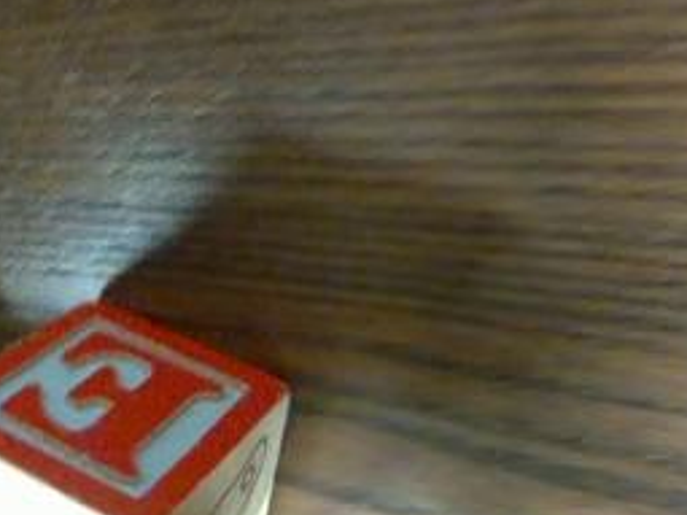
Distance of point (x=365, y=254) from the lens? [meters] about 0.093 meters
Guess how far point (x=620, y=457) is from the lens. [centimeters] about 9.0 centimeters
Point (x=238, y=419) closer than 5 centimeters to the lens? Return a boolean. false
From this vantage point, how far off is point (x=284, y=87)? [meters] about 0.089 meters
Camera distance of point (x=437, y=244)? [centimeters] about 8.9 centimeters
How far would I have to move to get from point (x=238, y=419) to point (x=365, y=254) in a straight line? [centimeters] about 2.3 centimeters
